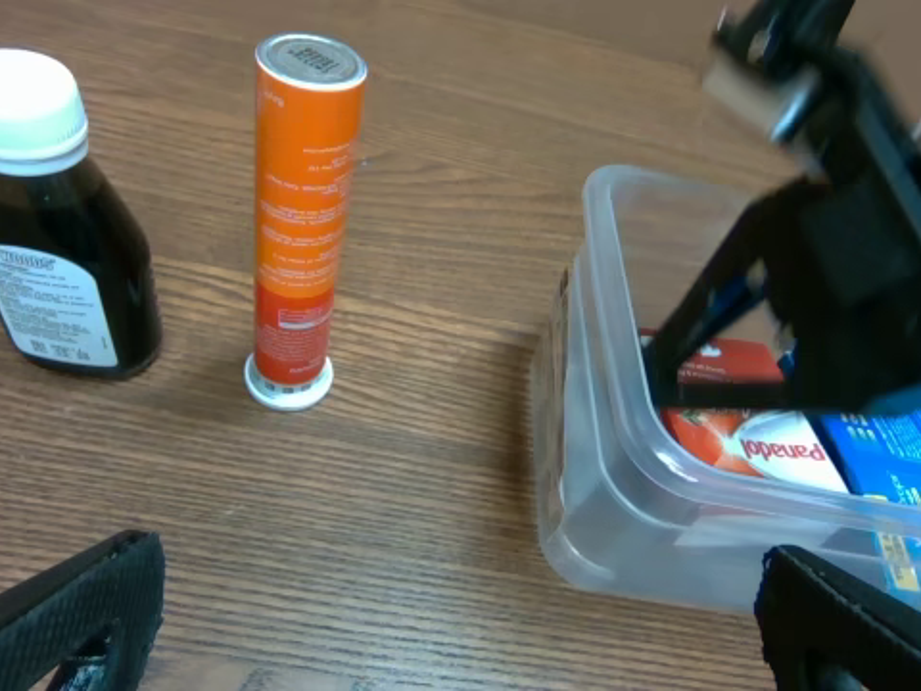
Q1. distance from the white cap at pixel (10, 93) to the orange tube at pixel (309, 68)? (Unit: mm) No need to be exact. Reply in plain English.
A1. The distance from the white cap at pixel (10, 93) to the orange tube at pixel (309, 68) is 78 mm.

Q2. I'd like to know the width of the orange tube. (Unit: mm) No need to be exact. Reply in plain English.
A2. Width-wise, the orange tube comes in at 25 mm.

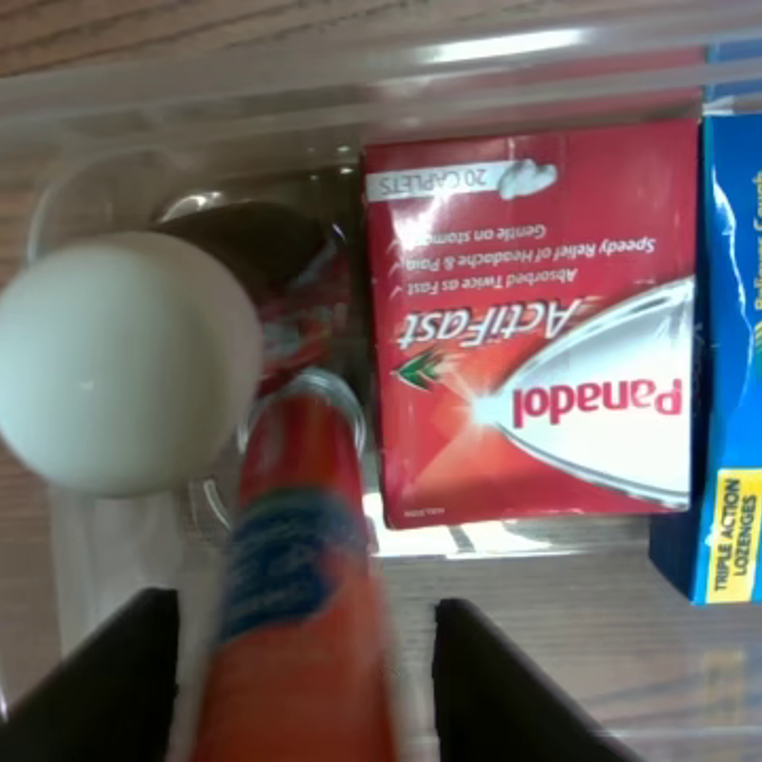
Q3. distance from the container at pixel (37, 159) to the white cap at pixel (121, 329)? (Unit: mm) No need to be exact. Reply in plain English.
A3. The distance from the container at pixel (37, 159) to the white cap at pixel (121, 329) is 133 mm.

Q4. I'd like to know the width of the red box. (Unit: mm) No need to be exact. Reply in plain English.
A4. Width-wise, the red box comes in at 68 mm.

